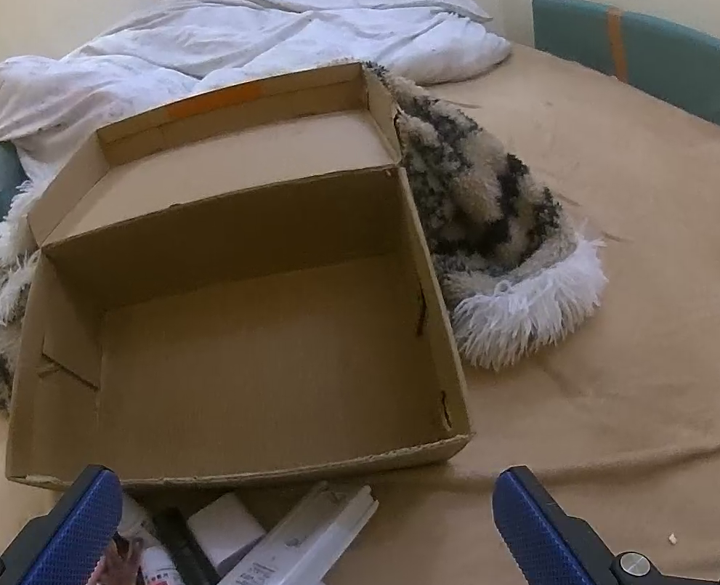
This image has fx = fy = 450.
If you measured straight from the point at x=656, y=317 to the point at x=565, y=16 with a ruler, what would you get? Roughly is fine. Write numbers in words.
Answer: one hundred twenty-four centimetres
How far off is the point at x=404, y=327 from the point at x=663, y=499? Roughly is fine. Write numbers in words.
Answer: twenty-three centimetres
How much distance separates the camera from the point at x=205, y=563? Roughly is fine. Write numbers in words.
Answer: twenty-two centimetres
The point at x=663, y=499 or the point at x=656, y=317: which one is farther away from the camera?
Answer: the point at x=656, y=317
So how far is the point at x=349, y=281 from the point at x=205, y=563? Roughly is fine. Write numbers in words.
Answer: twenty-four centimetres
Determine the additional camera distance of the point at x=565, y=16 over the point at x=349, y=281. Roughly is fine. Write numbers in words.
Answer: seventy-five centimetres
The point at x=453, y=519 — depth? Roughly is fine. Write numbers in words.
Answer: twenty-five centimetres
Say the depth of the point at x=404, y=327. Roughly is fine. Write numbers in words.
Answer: thirty-four centimetres
